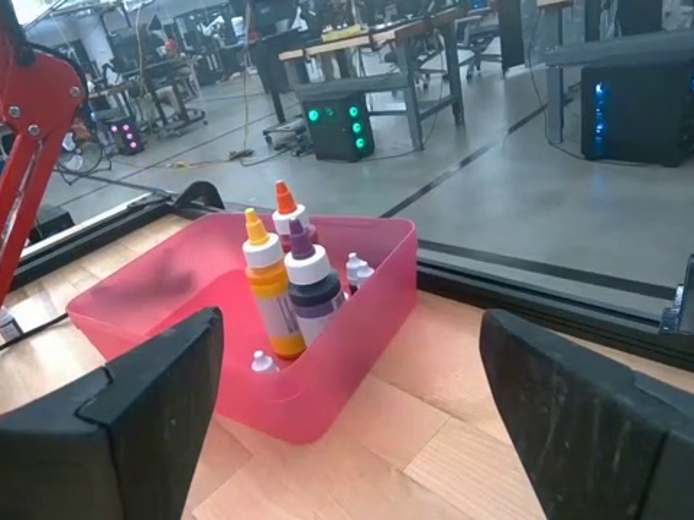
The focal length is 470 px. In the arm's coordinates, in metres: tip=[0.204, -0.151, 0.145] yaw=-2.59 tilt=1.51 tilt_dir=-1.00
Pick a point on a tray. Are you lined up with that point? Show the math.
Tray: pixel (311, 399)
Spot straight below the gripper: below the image
Gap right in the image ≈ -0.047 m
Gap up in the image ≈ 0.131 m
Image right, in the arm's axes = (cos(yaw), sin(yaw)) = (cos(-2.59), sin(-2.59)) = (-0.852, -0.524)
Image up, in the arm's axes = (-sin(yaw), cos(yaw)) = (0.524, -0.852)
Move = gap right · image right + gap up · image up = -0.047 · (-0.852, -0.524) + 0.131 · (0.524, -0.852) = (0.109, -0.087) m
New position = tip + move = (0.204, -0.151) + (0.109, -0.087) = (0.313, -0.238) m
Distance to move = √(0.109² + (-0.087)²) = 0.139 m
Lined up (within 0.02 m)? 0.139 ≥ 0.02, so no
